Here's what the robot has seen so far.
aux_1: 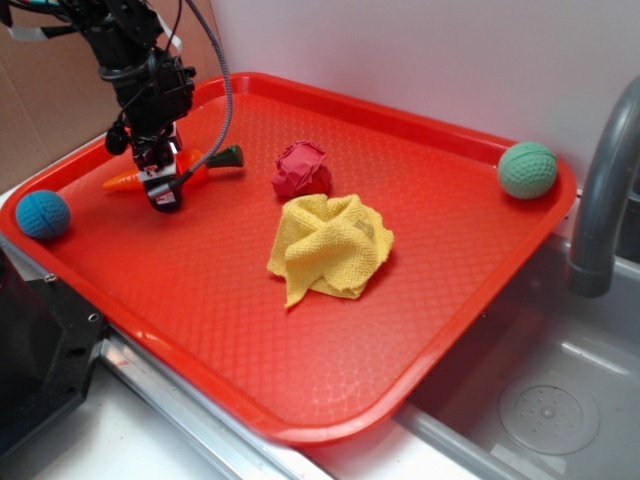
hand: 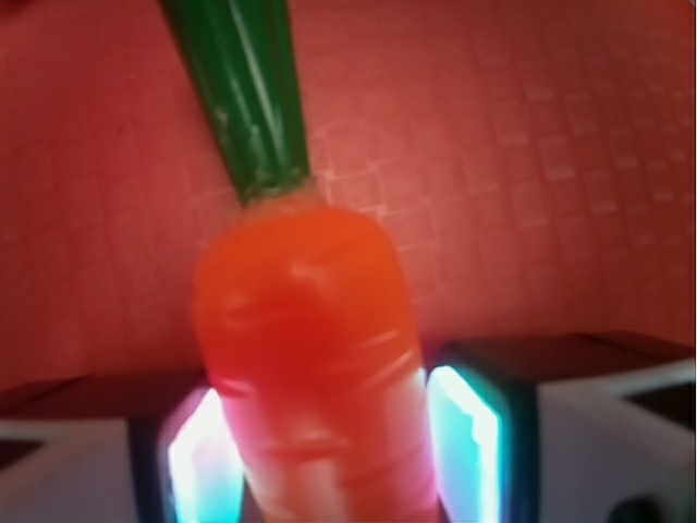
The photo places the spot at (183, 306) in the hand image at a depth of 3 inches.
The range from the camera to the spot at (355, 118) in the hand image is 3 inches.
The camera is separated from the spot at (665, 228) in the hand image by 3 inches.
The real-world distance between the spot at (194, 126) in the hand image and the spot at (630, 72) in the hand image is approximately 4 inches.
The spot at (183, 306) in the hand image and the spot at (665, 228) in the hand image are 5 inches apart.
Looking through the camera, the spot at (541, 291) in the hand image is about 3 inches away.
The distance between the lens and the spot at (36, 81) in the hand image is 3 inches.
